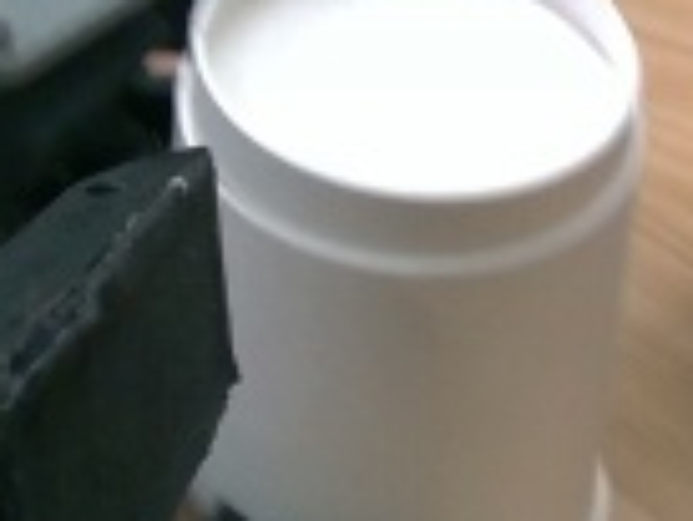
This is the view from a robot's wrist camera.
[request] From where the camera stands, is the cup at (412, 270) or the spot at pixel (134, 265) closer?
[reply] the spot at pixel (134, 265)
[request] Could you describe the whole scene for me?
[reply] A white, round container with a raised rim fills much of the view, and its top looks bright white. A dark, angular gripper finger reaches in from the left beside it. A wood-grained surface is visible on the right, and the upper left background is dark and blurry.
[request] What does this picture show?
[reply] It shows a close, blurry view of a white cylindrical container next to a dark gripper finger, with a wooden surface behind.
[request] Can you tell if the spot at pixel (37, 488) is closer to the camera than the spot at pixel (280, 295)? (yes/no)
[reply] yes
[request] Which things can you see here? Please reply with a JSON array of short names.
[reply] ["white cylindrical container", "dark gripper finger", "wood-grained surface"]
